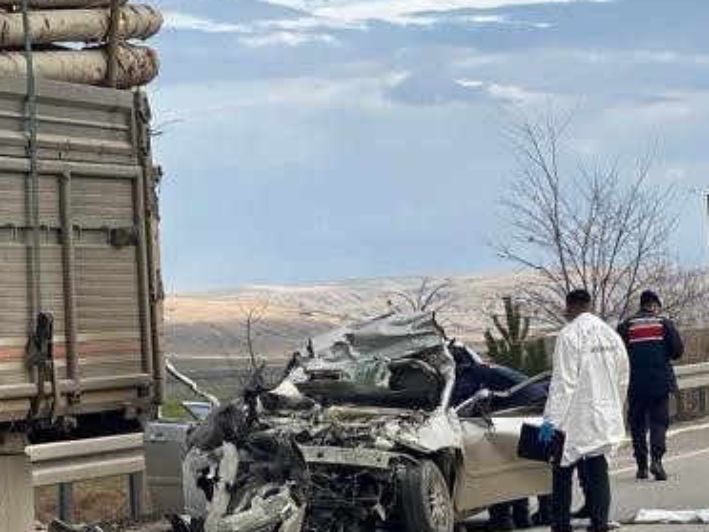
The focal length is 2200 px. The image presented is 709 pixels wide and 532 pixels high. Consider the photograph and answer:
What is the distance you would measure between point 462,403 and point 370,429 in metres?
1.73

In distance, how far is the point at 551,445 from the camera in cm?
1474

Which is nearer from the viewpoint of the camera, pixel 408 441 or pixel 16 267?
pixel 16 267

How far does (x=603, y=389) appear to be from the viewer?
14.1m

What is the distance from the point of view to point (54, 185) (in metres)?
10.3

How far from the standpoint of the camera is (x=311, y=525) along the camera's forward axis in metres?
13.8

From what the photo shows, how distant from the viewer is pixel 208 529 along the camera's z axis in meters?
12.5

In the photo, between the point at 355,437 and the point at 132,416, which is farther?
the point at 355,437

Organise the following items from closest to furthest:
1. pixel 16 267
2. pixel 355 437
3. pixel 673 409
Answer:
pixel 16 267 → pixel 355 437 → pixel 673 409

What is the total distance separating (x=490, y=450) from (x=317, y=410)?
6.03ft

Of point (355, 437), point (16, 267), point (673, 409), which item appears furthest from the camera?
point (673, 409)

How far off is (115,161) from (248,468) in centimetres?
296

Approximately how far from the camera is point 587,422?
46.0ft

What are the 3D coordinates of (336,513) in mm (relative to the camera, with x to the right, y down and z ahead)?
(-111, 1555, 13900)

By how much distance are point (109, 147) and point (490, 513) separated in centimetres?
622

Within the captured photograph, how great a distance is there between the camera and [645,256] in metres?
39.7

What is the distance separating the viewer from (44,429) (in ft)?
34.0

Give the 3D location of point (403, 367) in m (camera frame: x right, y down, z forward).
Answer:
(0.33, 0.68, 14.86)

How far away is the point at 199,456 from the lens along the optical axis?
13.4 meters

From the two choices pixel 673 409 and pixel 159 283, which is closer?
pixel 159 283

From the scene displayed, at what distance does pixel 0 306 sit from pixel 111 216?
1.14m

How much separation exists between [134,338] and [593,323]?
4.22 metres

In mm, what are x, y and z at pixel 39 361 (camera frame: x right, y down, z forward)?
(-1398, 425, 10014)
